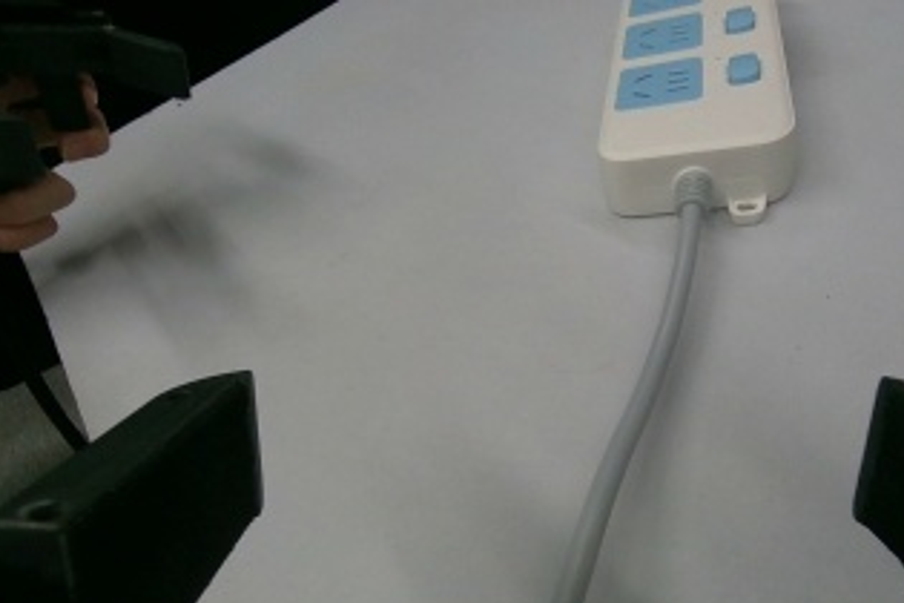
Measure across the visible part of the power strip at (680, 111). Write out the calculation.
True size ≈ 7.1 cm
Edge pixels: (604, 111), (793, 111)
Size in the image = 793 − 604 = 189 px
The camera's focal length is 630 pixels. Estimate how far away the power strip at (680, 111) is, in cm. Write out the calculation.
Depth = focal length × true size / size in the image = 630 × 7.1 / 189 = 23.7 cm
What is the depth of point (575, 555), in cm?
16.2
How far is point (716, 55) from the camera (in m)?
0.258
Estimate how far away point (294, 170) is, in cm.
37.2
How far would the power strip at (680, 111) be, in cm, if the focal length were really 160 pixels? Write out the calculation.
Depth = focal length × true size / size in the image = 160 × 7.1 / 189 = 6.0 cm
